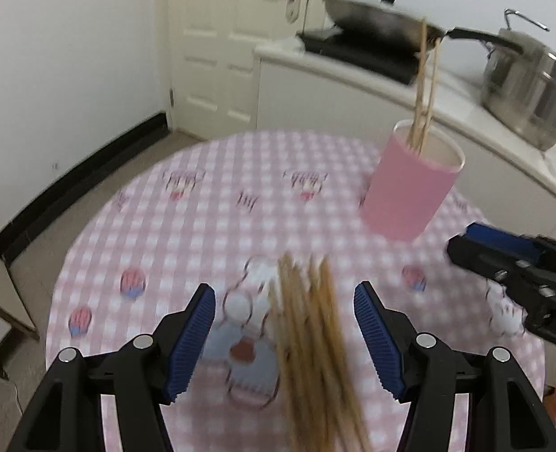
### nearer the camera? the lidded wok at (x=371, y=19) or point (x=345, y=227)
point (x=345, y=227)

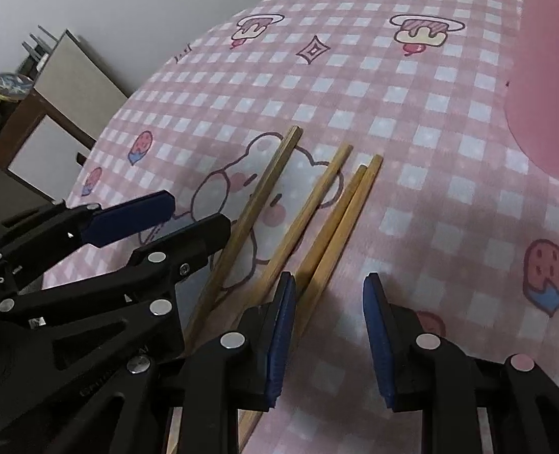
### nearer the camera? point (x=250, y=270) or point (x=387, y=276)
point (x=387, y=276)

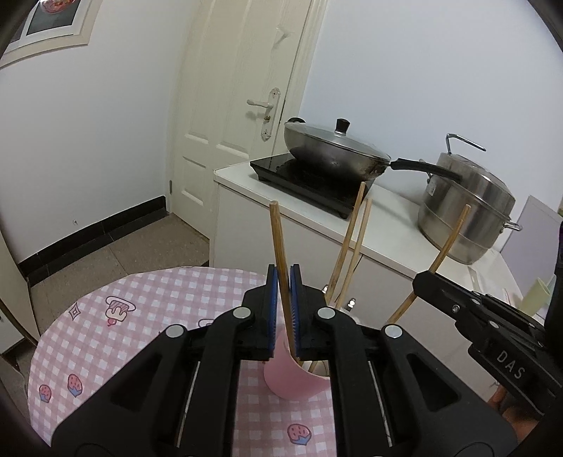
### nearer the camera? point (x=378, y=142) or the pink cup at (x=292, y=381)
pink cup at (x=292, y=381)

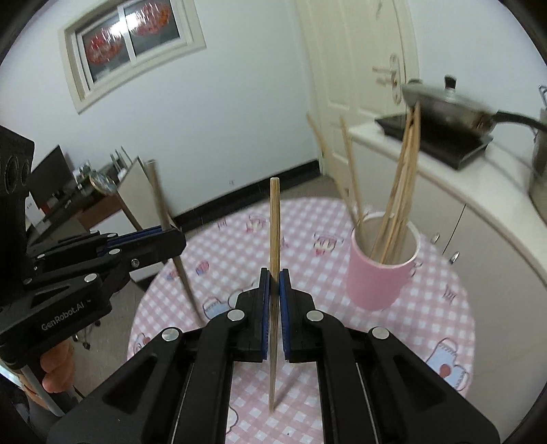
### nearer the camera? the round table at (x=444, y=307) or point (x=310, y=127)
round table at (x=444, y=307)

